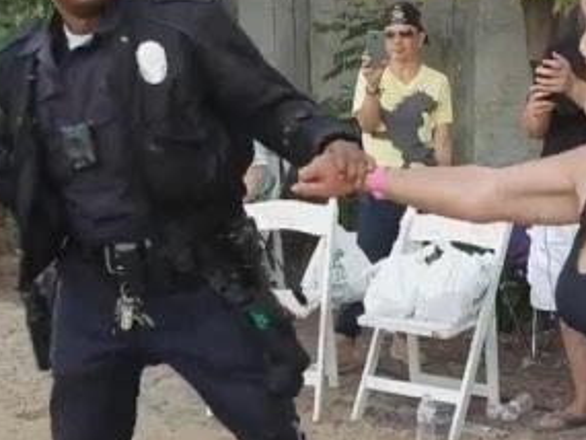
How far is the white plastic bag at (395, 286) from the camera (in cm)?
539.1
